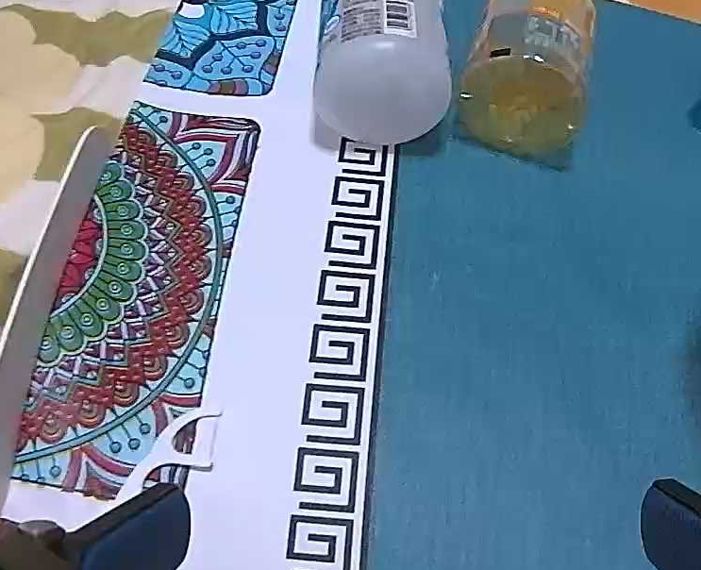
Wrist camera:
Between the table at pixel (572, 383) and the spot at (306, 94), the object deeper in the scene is the spot at (306, 94).
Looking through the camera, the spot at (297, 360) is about 26.2cm away.
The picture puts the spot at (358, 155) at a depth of 31.7cm.
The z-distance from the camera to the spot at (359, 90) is 28.8cm.
